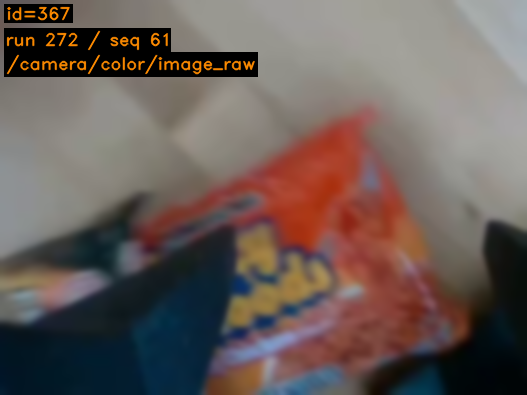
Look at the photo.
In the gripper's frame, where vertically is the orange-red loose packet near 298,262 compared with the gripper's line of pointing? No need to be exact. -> down by 3 centimeters
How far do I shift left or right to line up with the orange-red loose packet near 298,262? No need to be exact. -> left by 2 centimeters
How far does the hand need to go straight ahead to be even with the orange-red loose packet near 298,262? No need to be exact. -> 4 centimeters
